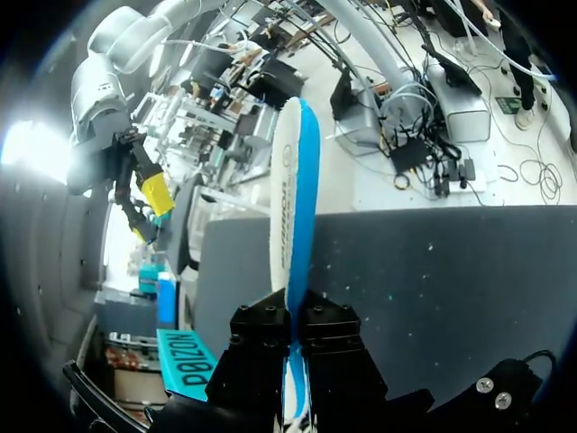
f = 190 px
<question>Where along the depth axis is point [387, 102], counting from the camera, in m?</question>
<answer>0.592m</answer>
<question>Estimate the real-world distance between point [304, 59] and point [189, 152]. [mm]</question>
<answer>2662mm</answer>
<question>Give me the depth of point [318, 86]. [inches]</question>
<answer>63.5in</answer>
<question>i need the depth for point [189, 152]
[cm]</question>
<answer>315.9cm</answer>
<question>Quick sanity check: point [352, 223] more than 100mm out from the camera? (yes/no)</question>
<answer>yes</answer>
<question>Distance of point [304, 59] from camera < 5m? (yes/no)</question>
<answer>yes</answer>
